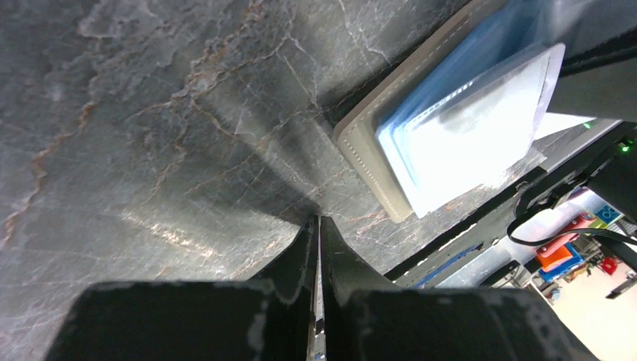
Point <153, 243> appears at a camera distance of eleven centimetres.
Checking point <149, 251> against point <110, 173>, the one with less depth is point <110, 173>.
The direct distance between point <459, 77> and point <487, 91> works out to one centimetre.
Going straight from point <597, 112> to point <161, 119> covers fifteen centimetres.
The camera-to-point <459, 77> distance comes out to eleven centimetres.
